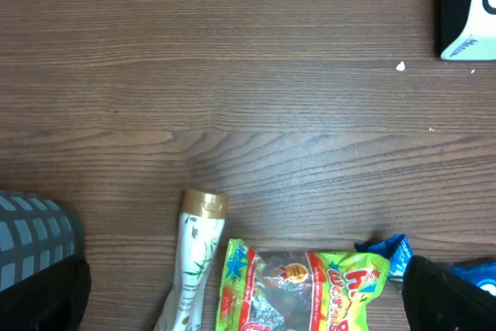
Which way is the white scanner at pixel (487, 30) from the gripper, left or right? right
how far left right up down to get on the blue packet at pixel (485, 275) right 26 centimetres, then down 17 centimetres
Could you estimate how far the tube at pixel (201, 223) is from the fingertips of the gripper? ~21 centimetres
Robot, how far forward along the gripper's pointing direction is the blue packet at pixel (485, 275) from your fingertips? ~16 centimetres
Please give the horizontal and the vertical move that line up the jaws with the Haribo bag at pixel (295, 291). right 5 centimetres, then down 18 centimetres
From what the wrist cam shows, up or down to be dead-on the white scanner at pixel (487, 30)? up
